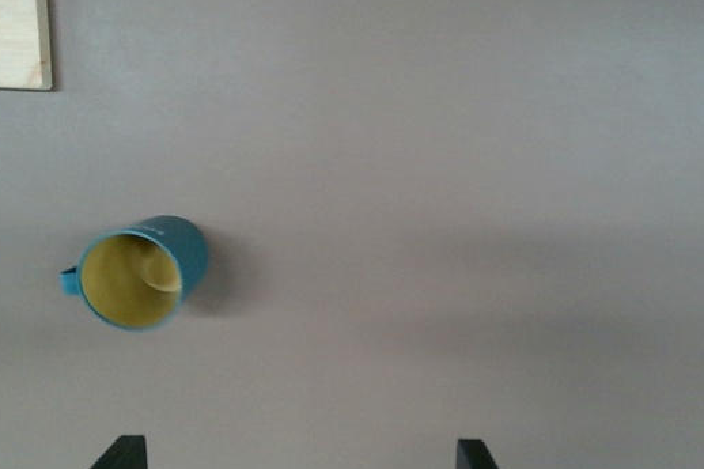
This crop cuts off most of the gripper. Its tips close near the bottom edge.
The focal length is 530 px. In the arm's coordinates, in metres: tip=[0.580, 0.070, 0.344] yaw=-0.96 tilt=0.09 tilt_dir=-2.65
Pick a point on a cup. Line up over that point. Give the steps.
Cup: at (135, 276)
Spot straight below the gripper: (330, 248)
Gap right in the picture ≈ -0.184 m
Gap up in the picture ≈ -0.022 m
Picture right, in the arm's axes = (cos(yaw), sin(yaw)) = (cos(-0.96), sin(-0.96)) = (0.574, -0.819)
Picture up, in the arm's axes = (-sin(yaw), cos(yaw)) = (0.819, 0.574)
Move = gap right × picture right + gap up × picture up = -0.184 × (0.574, -0.819) + (-0.022) × (0.819, 0.574) = (-0.124, 0.138) m
Goal = tip + move = (0.580, 0.070) + (-0.124, 0.138) = (0.456, 0.208) m
Length of the move = √((-0.124)² + 0.138²) = 0.186 m
Lined up before the move (within 0.02 m)? 0.186 ≥ 0.02, so no
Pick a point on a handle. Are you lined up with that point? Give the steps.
Handle: at (71, 287)
Spot straight below the gripper: (330, 248)
Gap right in the picture ≈ -0.211 m
Gap up in the picture ≈ -0.015 m
Picture right, in the arm's axes = (cos(yaw), sin(yaw)) = (cos(-0.96), sin(-0.96)) = (0.574, -0.819)
Picture up, in the arm's axes = (-sin(yaw), cos(yaw)) = (0.819, 0.574)
Move = gap right × picture right + gap up × picture up = -0.211 × (0.574, -0.819) + (-0.015) × (0.819, 0.574) = (-0.133, 0.164) m
Goal = tip + move = (0.580, 0.070) + (-0.133, 0.164) = (0.447, 0.234) m
Length of the move = √((-0.133)² + 0.164²) = 0.211 m
Lined up (within 0.02 m)? 0.211 ≥ 0.02, so no
